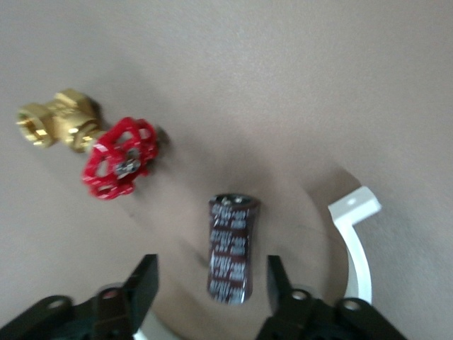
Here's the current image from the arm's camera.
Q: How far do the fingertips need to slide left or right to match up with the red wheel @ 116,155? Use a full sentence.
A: The left/right displacement of the red wheel @ 116,155 relative to the tool tip is 0.047 m left.
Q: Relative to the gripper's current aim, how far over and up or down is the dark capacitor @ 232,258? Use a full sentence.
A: The in-plane displacement between the gripper axis and the dark capacitor @ 232,258 amounts to 0.013 m right and 0.014 m up.
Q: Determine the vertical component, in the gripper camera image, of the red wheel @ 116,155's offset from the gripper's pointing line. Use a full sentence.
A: In the gripper's own frame, the red wheel @ 116,155's up/down displacement from the approach line is 0.073 m up.
